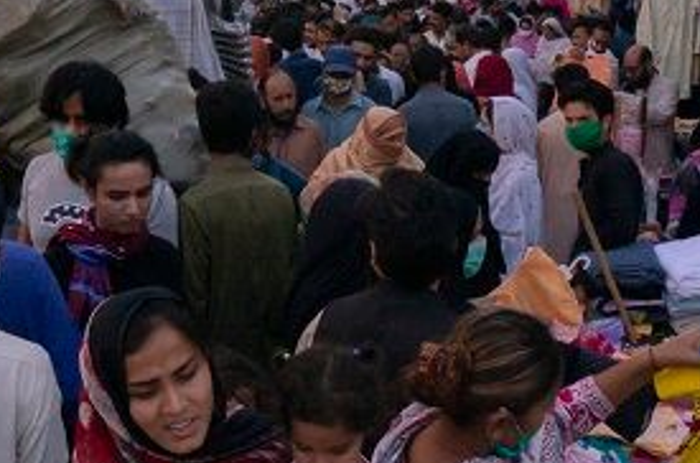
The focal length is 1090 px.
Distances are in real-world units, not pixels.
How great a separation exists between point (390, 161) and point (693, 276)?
1340 millimetres

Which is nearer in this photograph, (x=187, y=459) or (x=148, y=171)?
(x=187, y=459)

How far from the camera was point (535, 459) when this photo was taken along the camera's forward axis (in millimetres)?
2108

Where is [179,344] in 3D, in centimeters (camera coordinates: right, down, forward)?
(-30, 20, 188)

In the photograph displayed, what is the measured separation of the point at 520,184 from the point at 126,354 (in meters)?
3.56

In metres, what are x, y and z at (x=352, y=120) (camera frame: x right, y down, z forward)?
(0.02, -0.62, 6.24)

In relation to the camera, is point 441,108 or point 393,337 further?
point 441,108

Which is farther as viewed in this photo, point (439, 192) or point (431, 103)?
point (431, 103)

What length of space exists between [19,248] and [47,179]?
1.19 meters

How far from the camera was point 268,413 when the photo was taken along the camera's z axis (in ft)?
6.71

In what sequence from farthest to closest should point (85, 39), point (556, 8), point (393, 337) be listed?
point (556, 8) > point (85, 39) > point (393, 337)

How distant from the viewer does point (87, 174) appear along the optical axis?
3319 millimetres

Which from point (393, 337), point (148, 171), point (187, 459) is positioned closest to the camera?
point (187, 459)

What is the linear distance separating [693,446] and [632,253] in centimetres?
193

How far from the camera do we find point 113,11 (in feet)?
16.5

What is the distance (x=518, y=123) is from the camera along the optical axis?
6.11 m

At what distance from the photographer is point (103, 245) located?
11.0 feet

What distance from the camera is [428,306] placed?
2.73 m

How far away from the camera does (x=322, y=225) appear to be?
3645mm

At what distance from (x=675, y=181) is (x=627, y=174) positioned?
2.31 metres

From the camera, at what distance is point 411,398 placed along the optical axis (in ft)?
7.13

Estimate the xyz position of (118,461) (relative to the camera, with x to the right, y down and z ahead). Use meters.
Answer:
(-0.41, 0.41, 1.90)

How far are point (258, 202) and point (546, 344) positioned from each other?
2.02 meters
